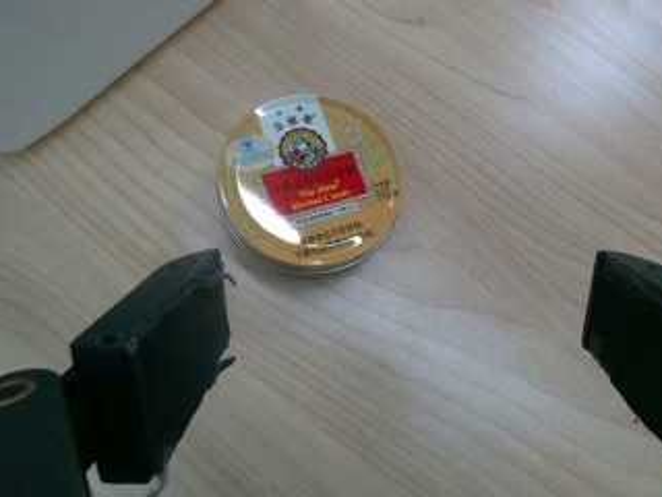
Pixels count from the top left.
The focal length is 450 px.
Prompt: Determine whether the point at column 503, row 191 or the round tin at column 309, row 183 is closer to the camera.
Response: round tin at column 309, row 183

